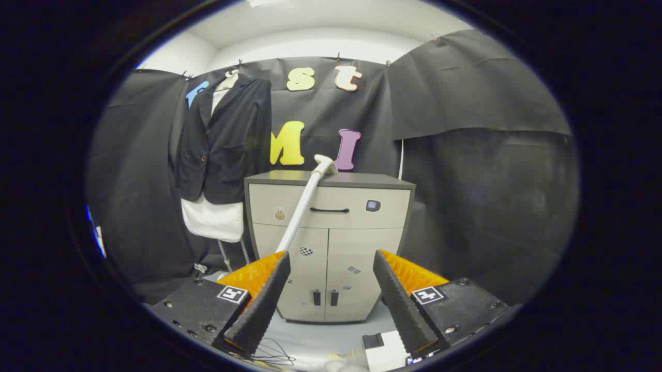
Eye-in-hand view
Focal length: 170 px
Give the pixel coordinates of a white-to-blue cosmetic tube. Not in this picture.
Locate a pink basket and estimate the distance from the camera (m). Not in frame.
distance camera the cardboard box Can't see any cardboard box.
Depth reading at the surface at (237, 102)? 0.497 m.
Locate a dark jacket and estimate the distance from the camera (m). (222, 142), 0.497 m
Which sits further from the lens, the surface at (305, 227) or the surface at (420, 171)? The surface at (420, 171).
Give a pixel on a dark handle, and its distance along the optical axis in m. (330, 210), 0.511 m
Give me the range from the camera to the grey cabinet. 0.541 m.
